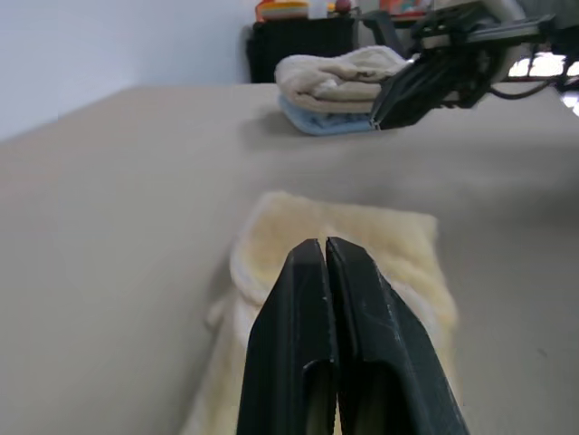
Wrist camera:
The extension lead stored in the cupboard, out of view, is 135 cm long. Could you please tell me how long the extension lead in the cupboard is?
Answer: The extension lead is 135 cm long.
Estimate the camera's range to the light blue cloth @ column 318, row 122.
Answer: In this image, the depth of the light blue cloth @ column 318, row 122 is roughly 0.436 m.
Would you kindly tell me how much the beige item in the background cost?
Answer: I can't tell from the photo.
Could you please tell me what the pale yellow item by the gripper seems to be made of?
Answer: Soft, fluffy fabric
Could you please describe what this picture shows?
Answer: A black gripper is held over a pale yellow cloth on a light-coloured surface, with a beige cloth stacked on a light blue one and another dark robotic arm in the background.
